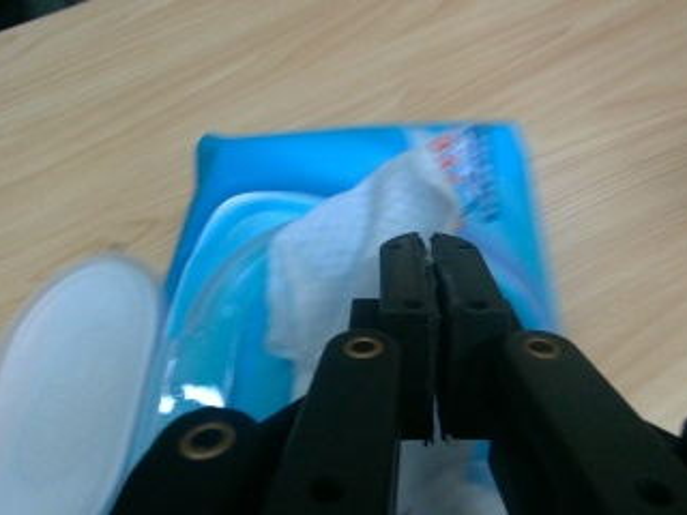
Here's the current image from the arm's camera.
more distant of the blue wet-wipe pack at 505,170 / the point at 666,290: the point at 666,290
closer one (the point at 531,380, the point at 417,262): the point at 531,380
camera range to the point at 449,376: 7.7cm
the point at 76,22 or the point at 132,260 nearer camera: the point at 132,260
